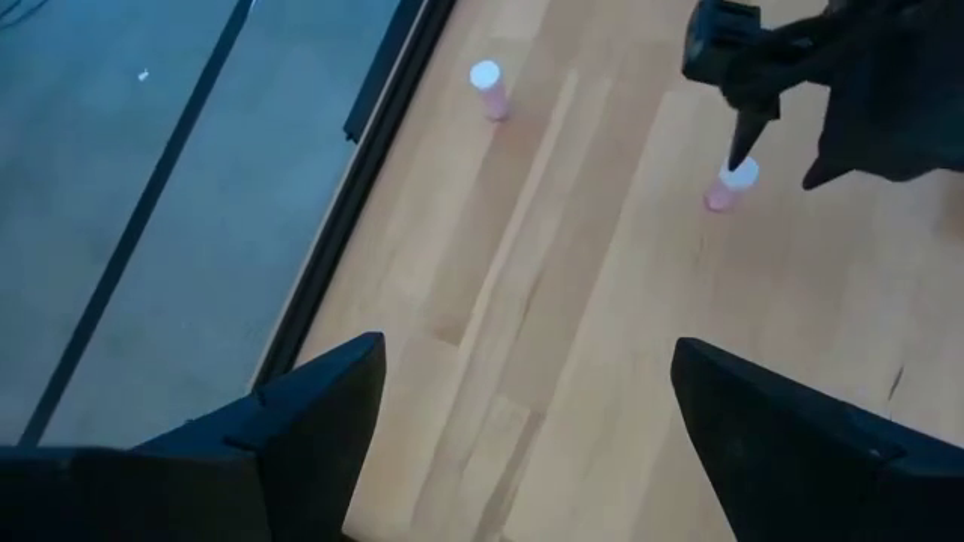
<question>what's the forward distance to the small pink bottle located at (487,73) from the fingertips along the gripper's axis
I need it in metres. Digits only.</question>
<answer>0.368</answer>
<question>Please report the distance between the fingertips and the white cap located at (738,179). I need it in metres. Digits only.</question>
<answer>0.326</answer>
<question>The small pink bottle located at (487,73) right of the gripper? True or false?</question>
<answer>false</answer>
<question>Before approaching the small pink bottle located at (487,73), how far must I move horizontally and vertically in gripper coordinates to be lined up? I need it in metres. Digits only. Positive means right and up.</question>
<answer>-0.011, 0.077</answer>
